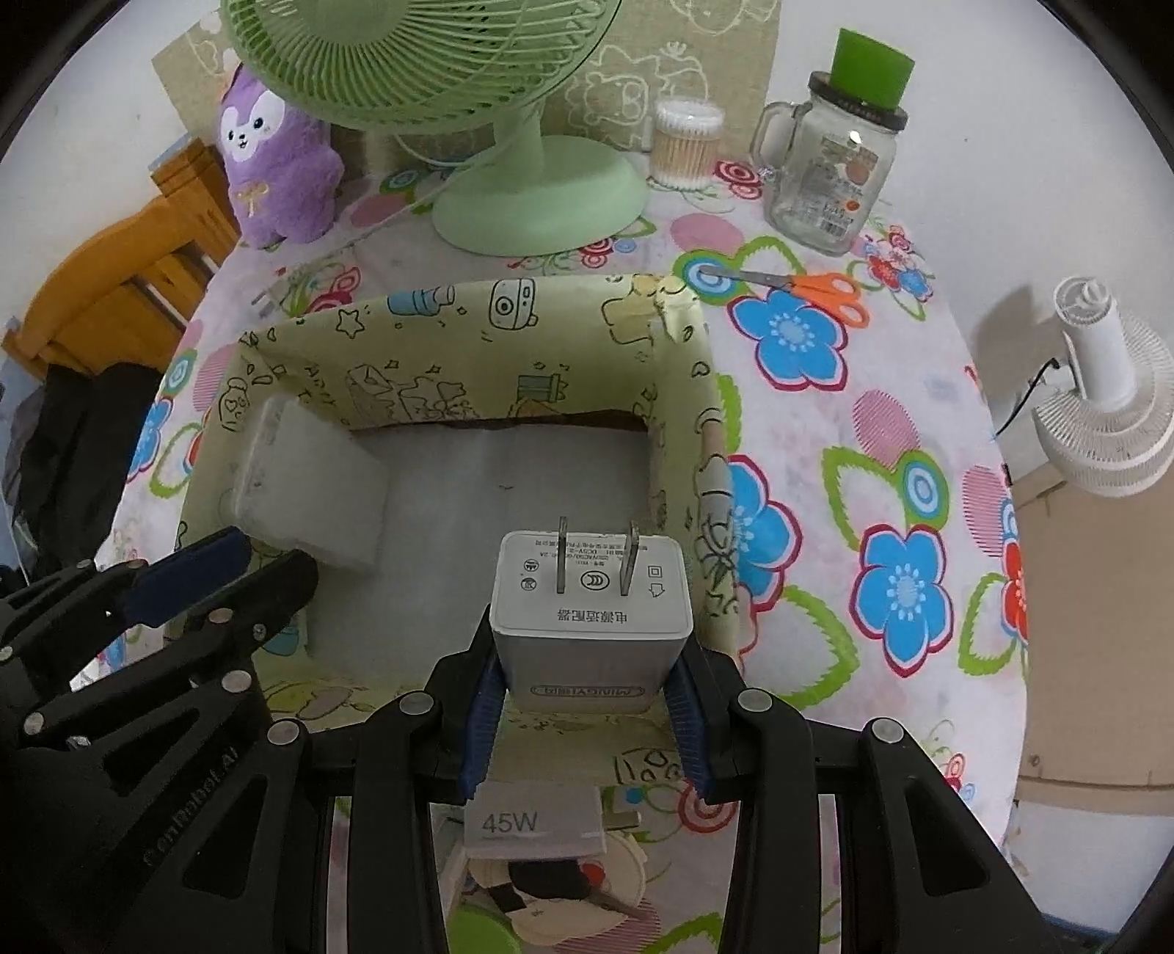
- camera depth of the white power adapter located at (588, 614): 9 cm.
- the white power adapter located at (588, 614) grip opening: 4 cm.
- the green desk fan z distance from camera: 28 cm.
